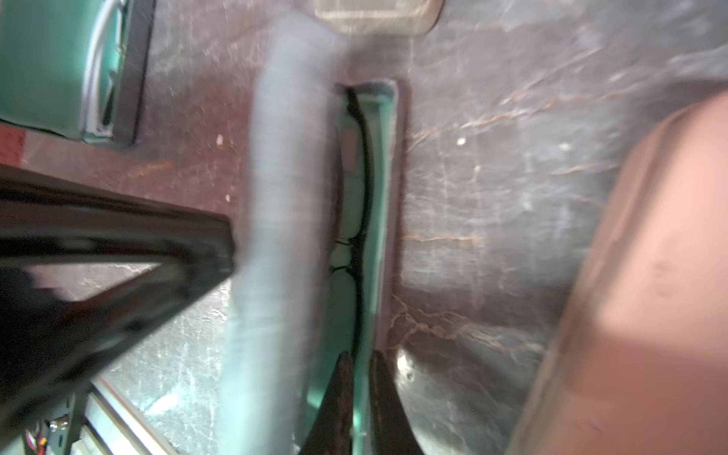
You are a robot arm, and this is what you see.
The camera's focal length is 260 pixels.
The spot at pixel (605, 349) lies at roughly 7 cm from the camera.
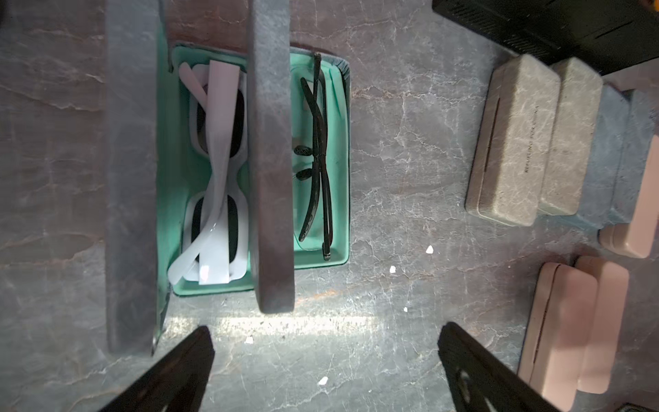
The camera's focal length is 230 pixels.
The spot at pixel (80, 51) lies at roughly 15 cm from the camera.
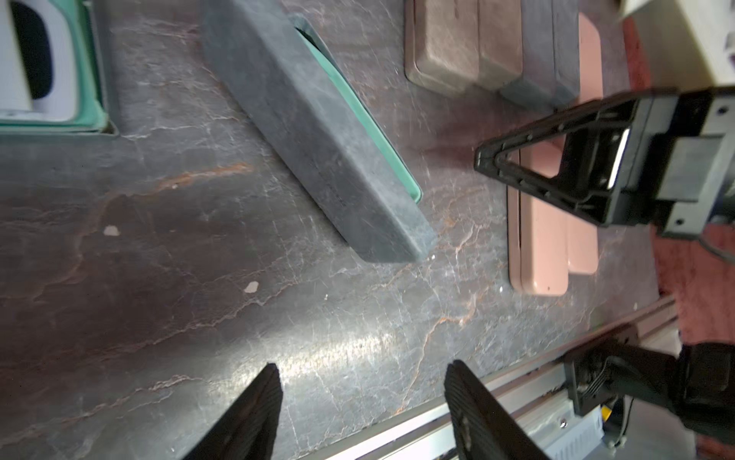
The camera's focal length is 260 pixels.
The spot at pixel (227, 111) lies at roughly 17 cm from the camera.
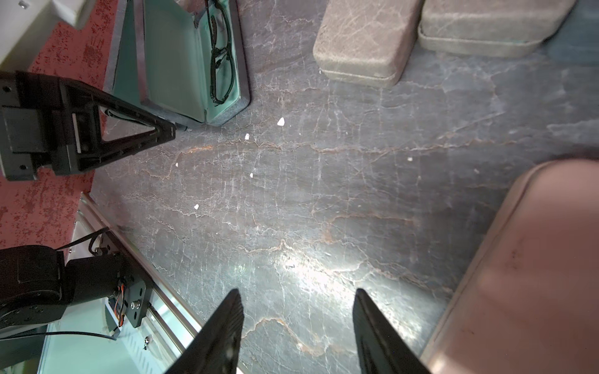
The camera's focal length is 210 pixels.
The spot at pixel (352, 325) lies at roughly 16 cm from the camera.
